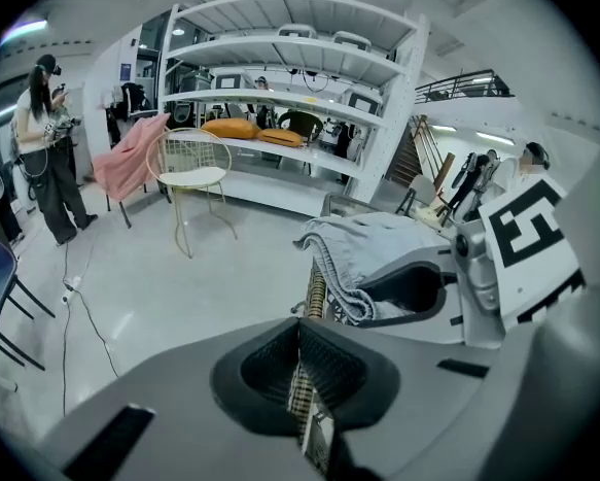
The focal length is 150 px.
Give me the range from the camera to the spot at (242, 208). about 1.476 m
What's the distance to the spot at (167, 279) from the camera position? about 0.750 m
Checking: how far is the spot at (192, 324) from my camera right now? about 0.628 m
